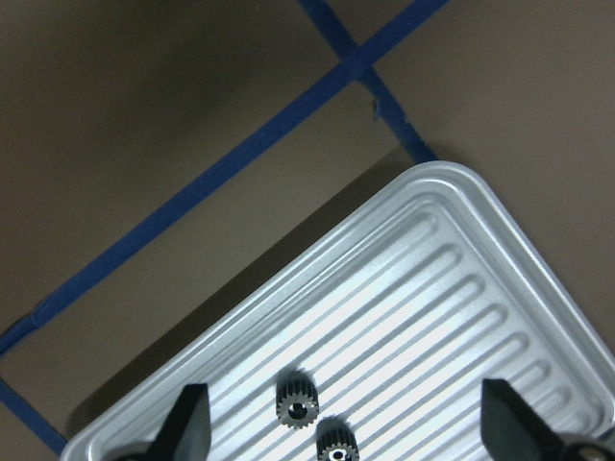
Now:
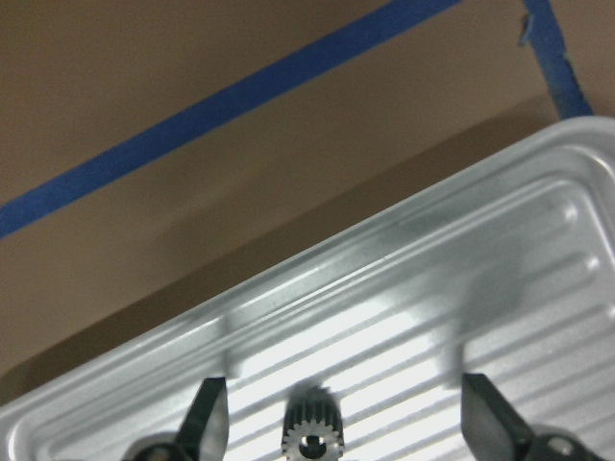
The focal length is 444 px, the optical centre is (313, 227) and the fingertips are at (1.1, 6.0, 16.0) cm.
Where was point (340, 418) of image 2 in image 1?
[314, 387]
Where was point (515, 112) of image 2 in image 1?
[384, 162]
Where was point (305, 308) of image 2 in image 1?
[273, 320]
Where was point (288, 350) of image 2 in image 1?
[269, 349]
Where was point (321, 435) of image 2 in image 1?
[302, 402]
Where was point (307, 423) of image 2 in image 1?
[290, 396]
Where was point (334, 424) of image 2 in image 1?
[309, 392]
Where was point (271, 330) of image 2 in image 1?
[254, 339]
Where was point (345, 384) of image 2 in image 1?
[313, 364]
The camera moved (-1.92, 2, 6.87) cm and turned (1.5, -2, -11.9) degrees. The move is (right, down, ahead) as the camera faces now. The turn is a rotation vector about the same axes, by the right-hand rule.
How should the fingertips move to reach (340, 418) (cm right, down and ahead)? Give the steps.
Match in image 1: (314, 387)
Lens distortion: small
With the camera's turn undone = (314, 387) rotated by (-1.5, 2, 11.9) degrees = (295, 398)
Disparity in x = 295 - 340 = -45 px
Pixels from centre = 295 - 313 = -18 px
Depth = (focal length · move right - pixels from centre · move ahead) / disparity = (444 · (-1.92) - (-18) · 6.87) / (-45) = (-852.48 - (-123.66)) / (-45) = -728.82 / (-45) = 16.2 cm
Right of the camera = (x - centre x) · depth / focal length = (340 - 313) · 16.2 / 444 = 1.0 cm
Down from the camera = (y - centre y) · depth / focal length = (418 - 227) · 16.2 / 444 = 7.0 cm
Offset = (right, down, depth) - fingertips = (1.0, 7.0, 16.2) - (1.1, 6.0, 16.0) = (-0.1, 1.0, 0.2) cm
Between the fingers? yes
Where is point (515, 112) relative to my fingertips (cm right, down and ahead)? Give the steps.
Match in image 1: (384, 162)
Lens distortion: small
With the camera's turn undone = (384, 162) rotated by (-1.5, 2, 11.9) degrees = (410, 191)
Disparity in x = 410 - 515 = -105 px
Pixels from centre = 410 - 313 = 97 px
Depth = (focal length · move right - pixels from centre · move ahead) / disparity = (444 · (-1.92) - 97 · 6.87) / (-105) = (-852.48 - 666.39) / (-105) = -1518.87 / (-105) = 14.5 cm
Right of the camera = (x - centre x) · depth / focal length = (515 - 313) · 14.5 / 444 = 6.6 cm
Down from the camera = (y - centre y) · depth / focal length = (112 - 227) · 14.5 / 444 = -3.8 cm
Offset = (right, down, depth) - fingertips = (6.6, -3.8, 14.5) - (1.1, 6.0, 16.0) = (5.5, -9.8, -1.5) cm
Between the fingers? no
